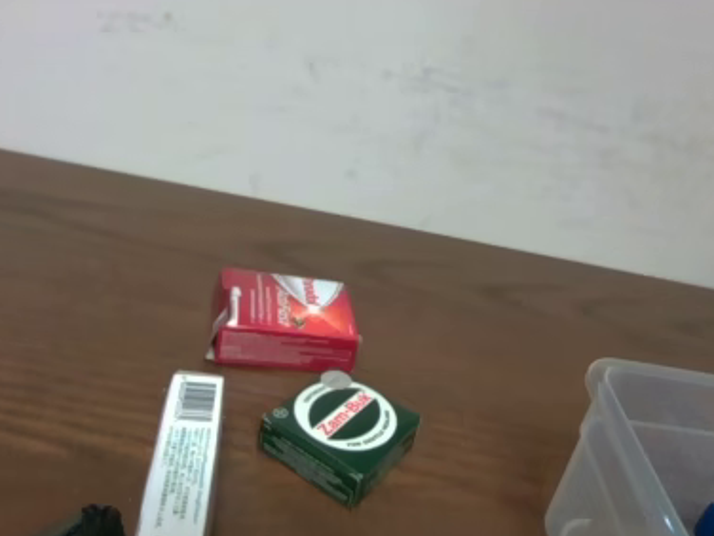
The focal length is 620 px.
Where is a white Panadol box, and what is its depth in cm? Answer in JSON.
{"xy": [175, 514], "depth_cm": 22.6}
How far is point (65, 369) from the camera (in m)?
0.347
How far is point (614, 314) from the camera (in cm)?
57.2
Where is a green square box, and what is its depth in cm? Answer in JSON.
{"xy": [338, 434], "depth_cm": 31.9}
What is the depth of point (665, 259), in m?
0.657
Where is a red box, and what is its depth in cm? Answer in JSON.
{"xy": [283, 325], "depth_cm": 37.8}
